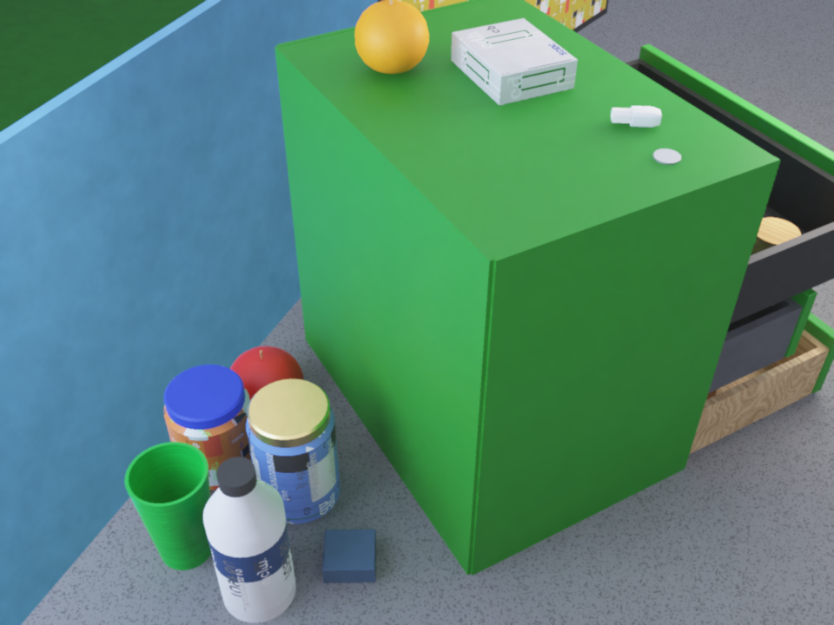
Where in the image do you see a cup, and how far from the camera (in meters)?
(169,483), 0.836 meters

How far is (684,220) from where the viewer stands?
26.54 inches

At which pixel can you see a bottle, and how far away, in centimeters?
(249,543), 72.6 centimeters

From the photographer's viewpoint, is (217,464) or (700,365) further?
(217,464)

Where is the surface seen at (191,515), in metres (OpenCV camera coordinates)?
(-0.193, 0.174, 0.786)

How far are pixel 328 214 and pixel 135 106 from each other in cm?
58.5

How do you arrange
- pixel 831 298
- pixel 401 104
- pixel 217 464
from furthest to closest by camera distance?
pixel 831 298
pixel 217 464
pixel 401 104

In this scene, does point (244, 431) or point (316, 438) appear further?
point (244, 431)

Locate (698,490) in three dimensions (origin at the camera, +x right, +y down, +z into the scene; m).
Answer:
(0.279, 0.178, 0.911)

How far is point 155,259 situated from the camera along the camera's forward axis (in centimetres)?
144.9

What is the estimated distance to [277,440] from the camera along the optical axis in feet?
2.619

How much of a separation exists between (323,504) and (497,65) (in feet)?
1.418

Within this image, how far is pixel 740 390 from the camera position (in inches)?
35.98

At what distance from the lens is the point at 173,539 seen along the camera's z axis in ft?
2.624

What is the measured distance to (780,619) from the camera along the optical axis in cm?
80.6

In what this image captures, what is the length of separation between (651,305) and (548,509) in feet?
0.748

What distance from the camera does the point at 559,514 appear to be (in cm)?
85.2

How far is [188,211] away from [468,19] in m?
0.755

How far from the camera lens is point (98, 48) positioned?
11.147ft
